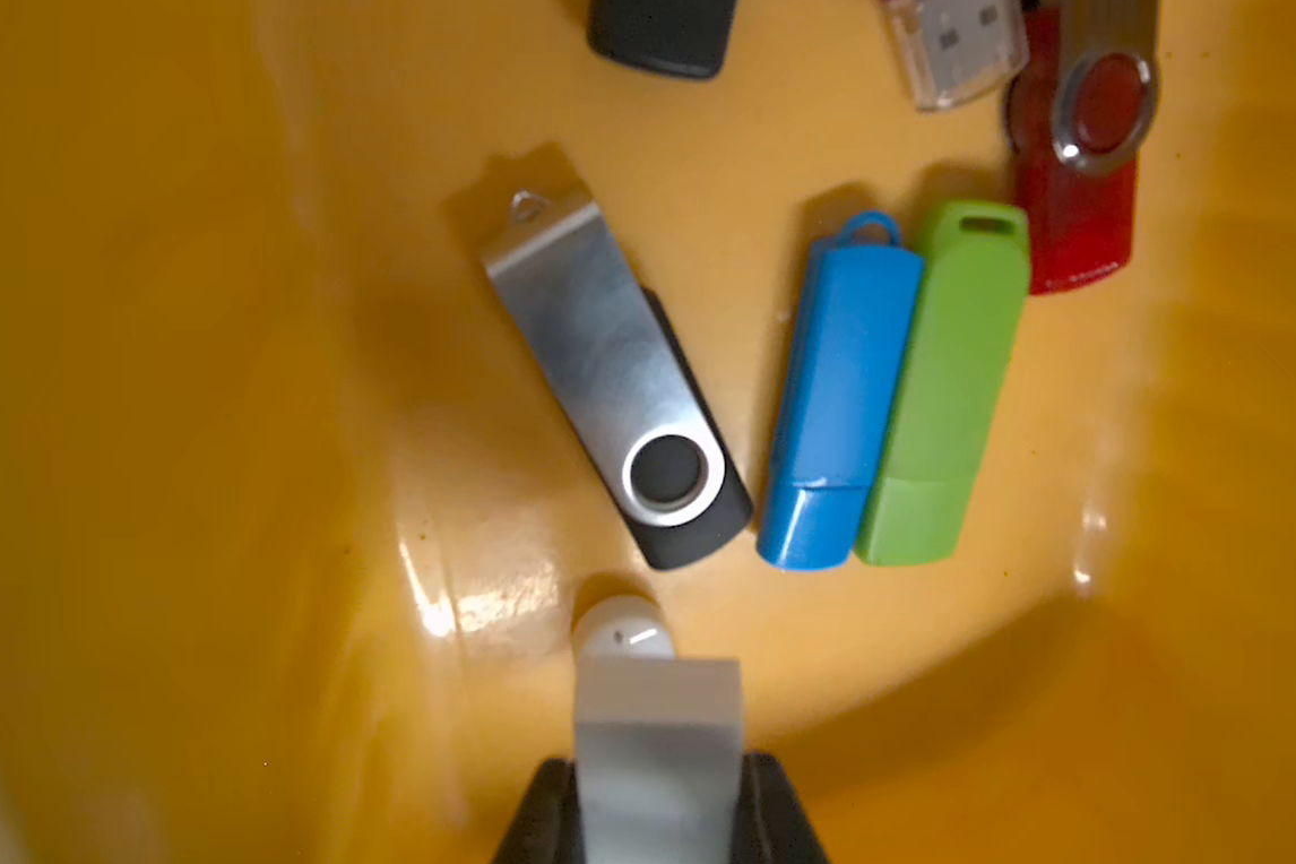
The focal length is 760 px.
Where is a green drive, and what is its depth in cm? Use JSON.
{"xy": [943, 383], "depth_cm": 12.2}
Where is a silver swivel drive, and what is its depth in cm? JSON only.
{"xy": [618, 370], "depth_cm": 10.9}
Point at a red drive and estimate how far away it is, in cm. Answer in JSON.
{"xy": [1078, 162], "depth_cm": 11.2}
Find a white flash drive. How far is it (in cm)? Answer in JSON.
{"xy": [656, 840], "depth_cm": 9.1}
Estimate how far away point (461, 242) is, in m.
0.104
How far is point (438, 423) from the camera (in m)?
0.112
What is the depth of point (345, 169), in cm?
9.7
